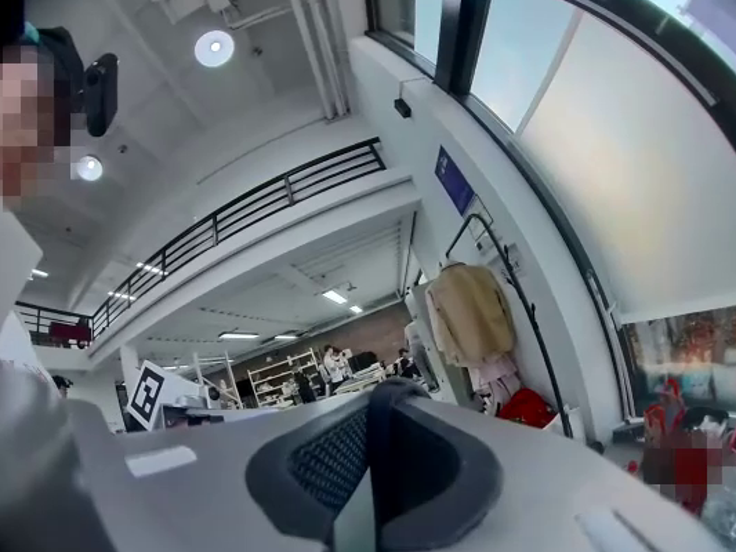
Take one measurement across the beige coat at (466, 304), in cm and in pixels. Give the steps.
Real span ≈ 76.7 cm
Edge pixels: (457, 264), (481, 363)
Apparent span = √((481 - 457)² + (363 - 264)²) = 102 px
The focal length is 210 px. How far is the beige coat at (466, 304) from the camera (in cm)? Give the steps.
Distance = focal length · real span / apparent span = 210 · 76.7 / 102 = 157.9 cm
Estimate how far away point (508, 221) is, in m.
1.043
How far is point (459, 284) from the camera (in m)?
1.524
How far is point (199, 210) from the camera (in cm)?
272.9
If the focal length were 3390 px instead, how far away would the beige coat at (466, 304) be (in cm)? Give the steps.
Distance = focal length · real span / apparent span = 3390 · 76.7 / 102 = 2549.1 cm
